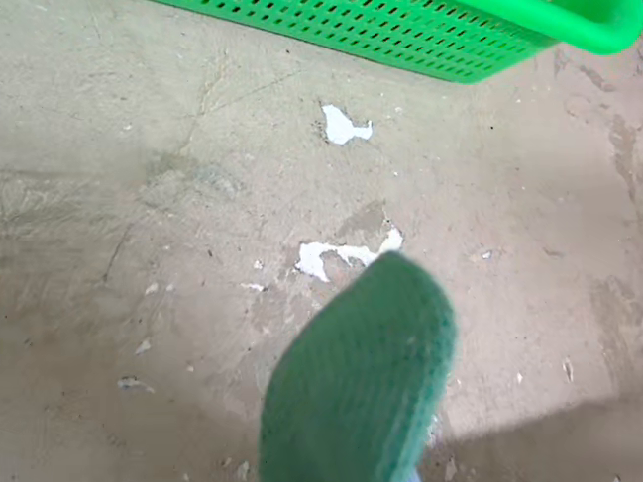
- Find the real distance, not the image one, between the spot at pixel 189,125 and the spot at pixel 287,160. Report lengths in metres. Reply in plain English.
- Around 0.047 meters, point to point.
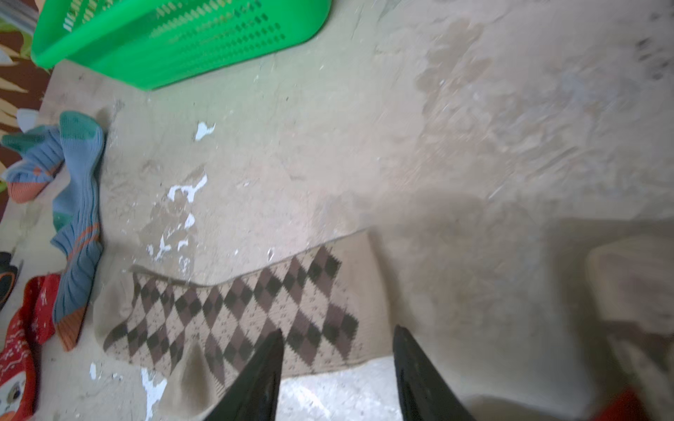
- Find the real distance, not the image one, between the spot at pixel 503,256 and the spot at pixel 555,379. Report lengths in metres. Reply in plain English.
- Around 0.057 meters, point to point.
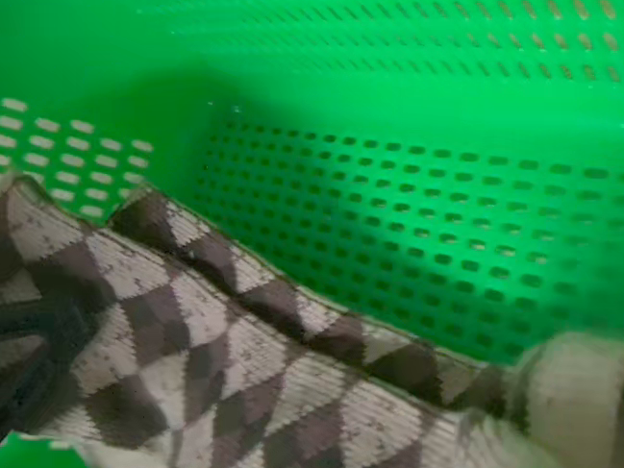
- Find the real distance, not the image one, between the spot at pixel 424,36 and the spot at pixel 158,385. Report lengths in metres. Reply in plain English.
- Around 0.135 meters, point to point.
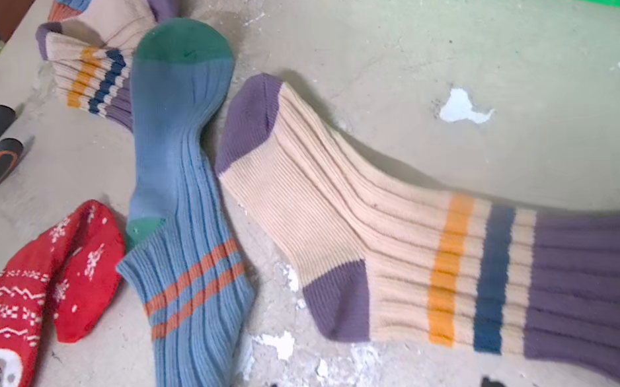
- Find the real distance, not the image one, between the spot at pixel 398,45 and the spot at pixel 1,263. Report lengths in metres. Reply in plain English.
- Around 0.379 meters, point to point.
